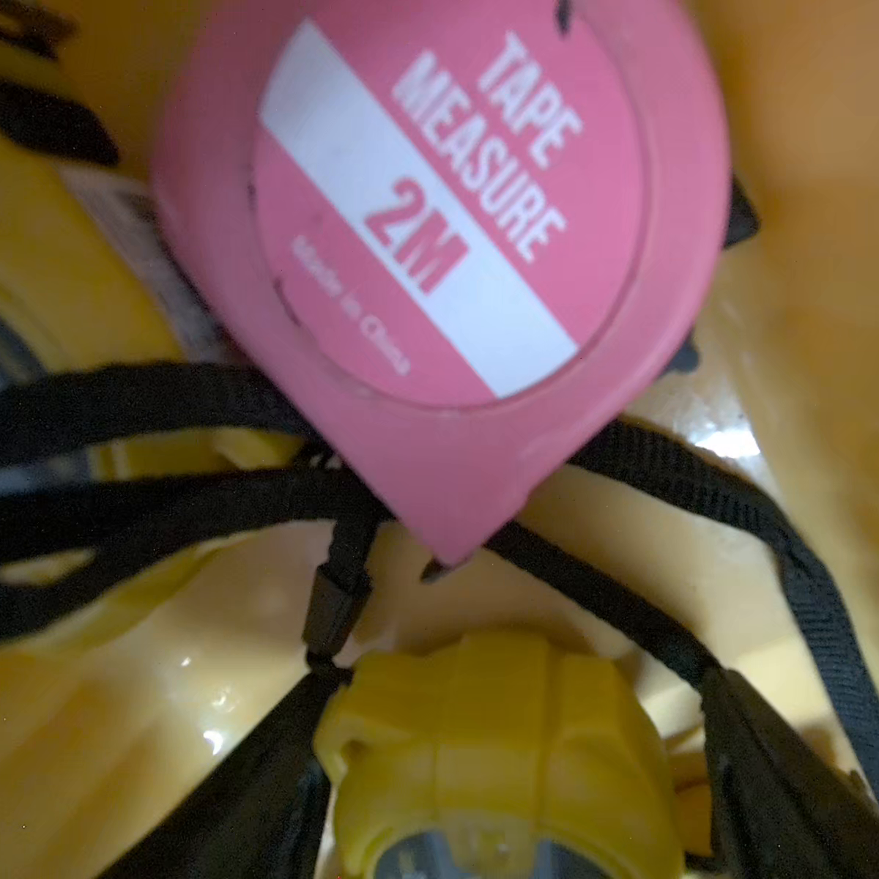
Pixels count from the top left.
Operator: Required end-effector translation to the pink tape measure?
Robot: left 1 cm, up 9 cm and back 1 cm
